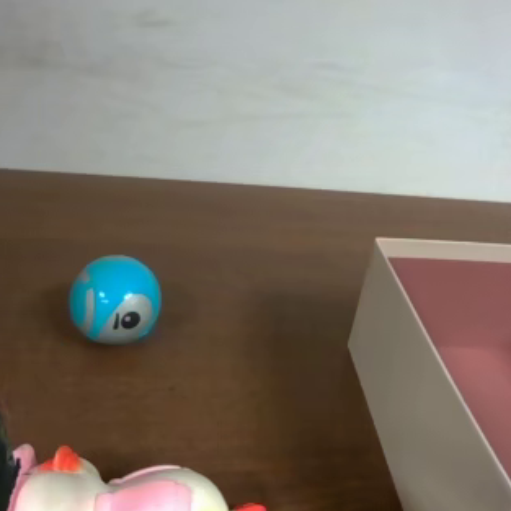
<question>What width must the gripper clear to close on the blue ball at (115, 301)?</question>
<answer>About 5.8 centimetres</answer>
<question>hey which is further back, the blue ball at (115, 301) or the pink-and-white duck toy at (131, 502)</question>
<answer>The blue ball</answer>
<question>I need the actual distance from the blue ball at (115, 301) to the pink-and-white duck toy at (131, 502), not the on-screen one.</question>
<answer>About 14.4 centimetres</answer>
